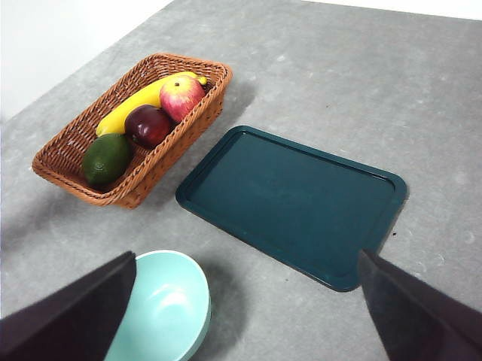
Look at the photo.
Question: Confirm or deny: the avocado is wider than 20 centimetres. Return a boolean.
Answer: False

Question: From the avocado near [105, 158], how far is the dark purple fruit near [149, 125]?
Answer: Around 8 centimetres.

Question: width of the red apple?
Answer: Around 7 centimetres.

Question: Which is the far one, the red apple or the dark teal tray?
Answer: The red apple.

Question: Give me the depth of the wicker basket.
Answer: Around 52 centimetres.

